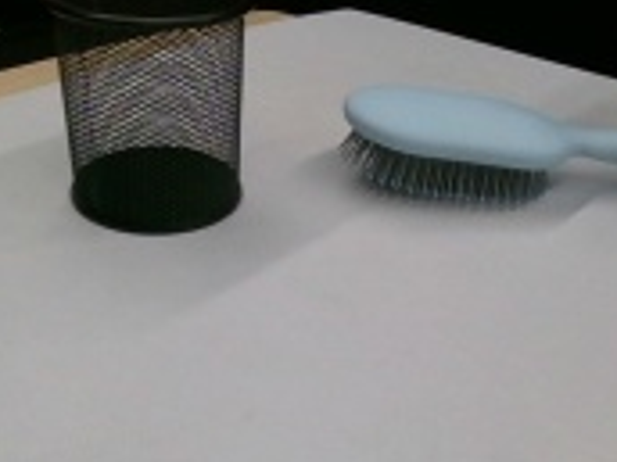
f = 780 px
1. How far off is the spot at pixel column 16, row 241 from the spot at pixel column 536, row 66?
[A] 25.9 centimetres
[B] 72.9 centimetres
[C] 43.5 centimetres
[C] 43.5 centimetres
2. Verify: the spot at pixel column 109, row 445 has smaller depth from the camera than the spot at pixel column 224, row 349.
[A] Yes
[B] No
[A] Yes
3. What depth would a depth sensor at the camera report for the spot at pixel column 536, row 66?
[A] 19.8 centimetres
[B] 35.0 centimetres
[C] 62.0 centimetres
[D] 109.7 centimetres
[C] 62.0 centimetres
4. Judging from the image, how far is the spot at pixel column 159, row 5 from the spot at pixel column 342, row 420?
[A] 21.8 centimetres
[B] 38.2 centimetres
[A] 21.8 centimetres
